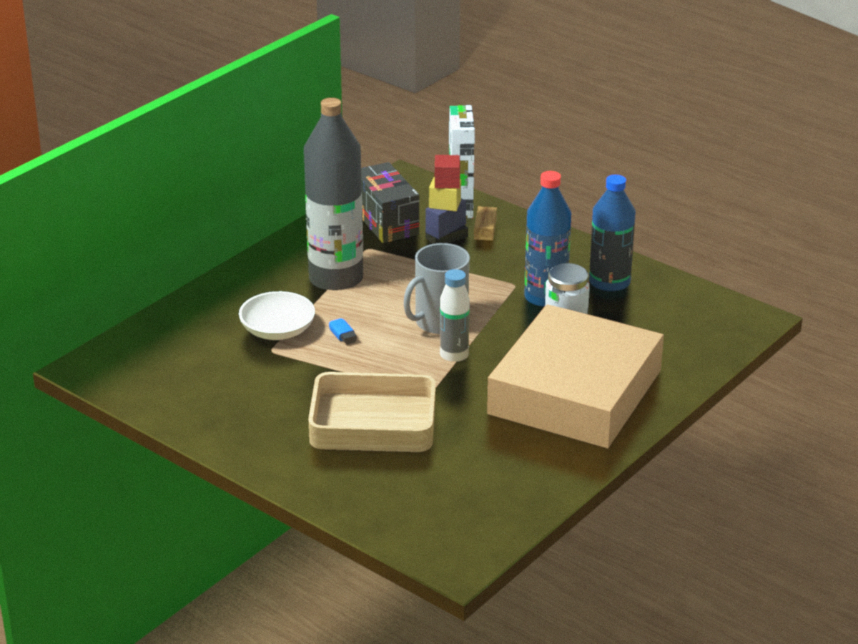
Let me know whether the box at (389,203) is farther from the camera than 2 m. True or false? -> True
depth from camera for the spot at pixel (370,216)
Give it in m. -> 3.18 m
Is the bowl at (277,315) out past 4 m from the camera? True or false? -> False
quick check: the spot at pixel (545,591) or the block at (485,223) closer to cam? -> The block at (485,223)
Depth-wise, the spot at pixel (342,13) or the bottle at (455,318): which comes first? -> The bottle at (455,318)
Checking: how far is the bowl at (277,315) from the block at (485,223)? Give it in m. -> 0.42 m
